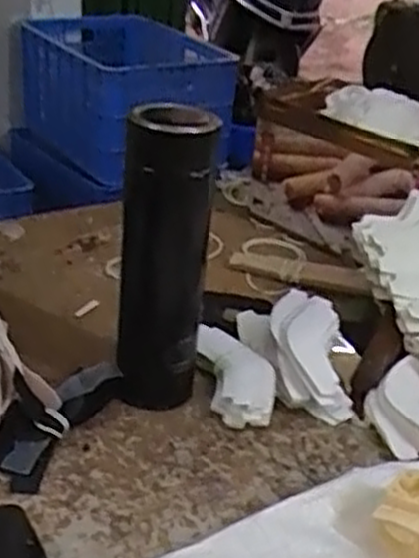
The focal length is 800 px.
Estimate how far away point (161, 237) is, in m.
0.561
